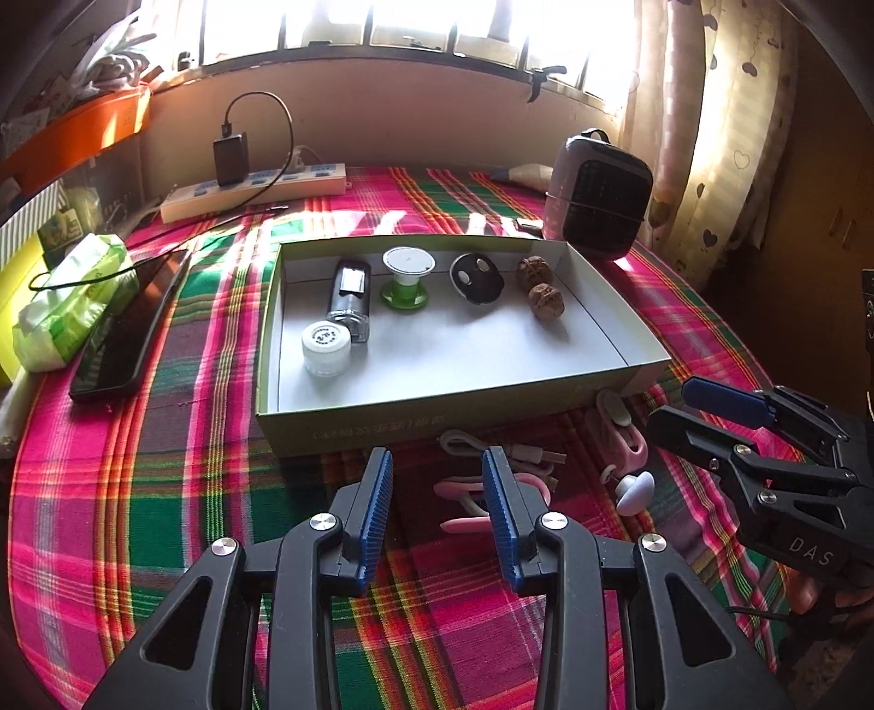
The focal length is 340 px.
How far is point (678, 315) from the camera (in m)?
0.303
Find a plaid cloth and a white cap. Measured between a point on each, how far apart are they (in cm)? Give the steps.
Plaid cloth: at (456, 639), depth: about 10.3 cm
White cap: at (326, 341), depth: about 17.1 cm
Offset in the image plane: about 14.0 cm
Depth offset = 17.1 - 10.3 = 6.8 cm
Total distance = sqrt(offset in the image plane^2 + depth offset^2) = sqrt(14.0^2 + 6.8^2) = 15.6 cm
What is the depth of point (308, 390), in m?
0.170
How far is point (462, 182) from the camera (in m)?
0.460
